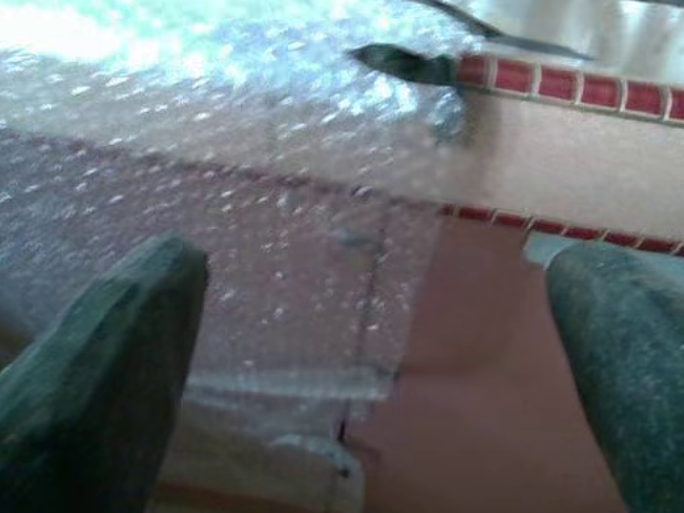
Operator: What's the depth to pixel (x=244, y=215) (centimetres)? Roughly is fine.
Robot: 27 centimetres.
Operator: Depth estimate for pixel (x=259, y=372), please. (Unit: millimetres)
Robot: 379 millimetres.
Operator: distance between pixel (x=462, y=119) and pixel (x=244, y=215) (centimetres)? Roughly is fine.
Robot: 12 centimetres.
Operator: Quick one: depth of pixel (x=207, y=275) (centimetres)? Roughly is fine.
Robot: 10 centimetres.
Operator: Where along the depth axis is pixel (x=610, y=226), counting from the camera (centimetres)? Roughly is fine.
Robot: 26 centimetres.
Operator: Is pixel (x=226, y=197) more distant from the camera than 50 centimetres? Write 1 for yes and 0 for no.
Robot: 0
